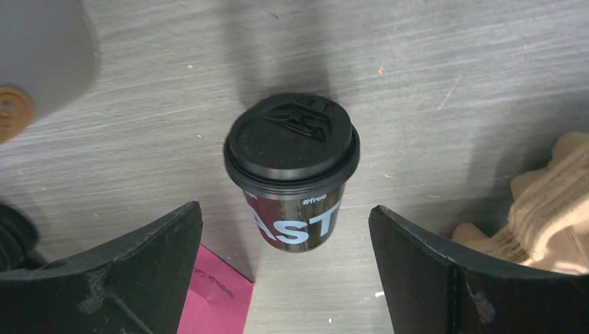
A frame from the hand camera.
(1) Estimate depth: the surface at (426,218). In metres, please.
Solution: I'd say 0.287 m.
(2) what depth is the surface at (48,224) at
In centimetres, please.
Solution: Roughly 33.3 cm from the viewpoint.
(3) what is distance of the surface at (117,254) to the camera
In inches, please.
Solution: Estimated at 3.2 in.
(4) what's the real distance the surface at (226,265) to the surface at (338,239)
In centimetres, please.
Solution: I'd say 13.2 cm.
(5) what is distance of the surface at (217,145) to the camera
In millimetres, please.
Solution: Roughly 259 mm from the viewpoint.
